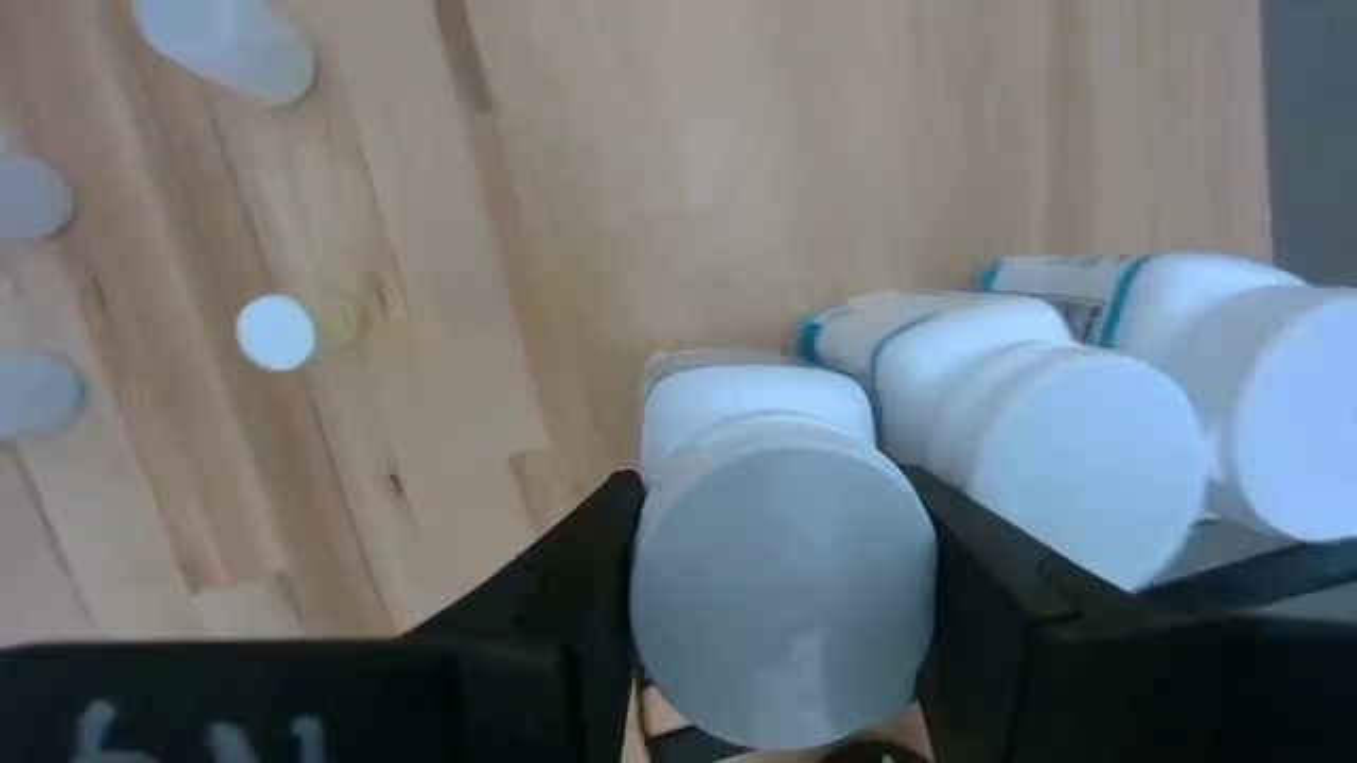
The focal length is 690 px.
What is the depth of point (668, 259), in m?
0.167
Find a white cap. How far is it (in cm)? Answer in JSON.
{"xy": [276, 327], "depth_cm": 23.9}
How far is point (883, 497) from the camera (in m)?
0.083
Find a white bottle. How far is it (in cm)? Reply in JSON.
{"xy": [785, 569], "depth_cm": 8.3}
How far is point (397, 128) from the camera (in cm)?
28.9
